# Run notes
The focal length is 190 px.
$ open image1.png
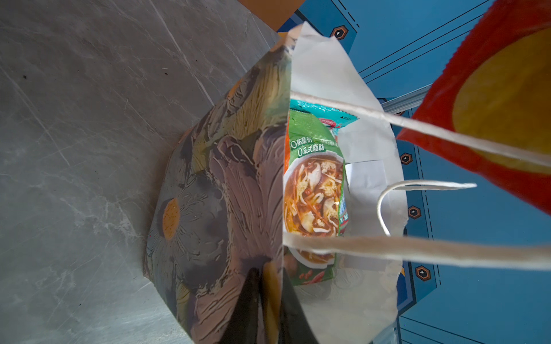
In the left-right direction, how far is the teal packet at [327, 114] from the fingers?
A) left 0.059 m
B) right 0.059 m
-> B
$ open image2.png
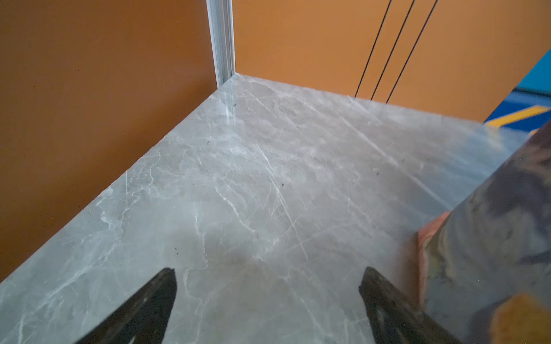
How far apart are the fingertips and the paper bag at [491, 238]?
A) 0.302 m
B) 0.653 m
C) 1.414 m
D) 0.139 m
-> D
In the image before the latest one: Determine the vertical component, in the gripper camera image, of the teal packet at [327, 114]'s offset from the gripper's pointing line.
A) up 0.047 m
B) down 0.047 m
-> A
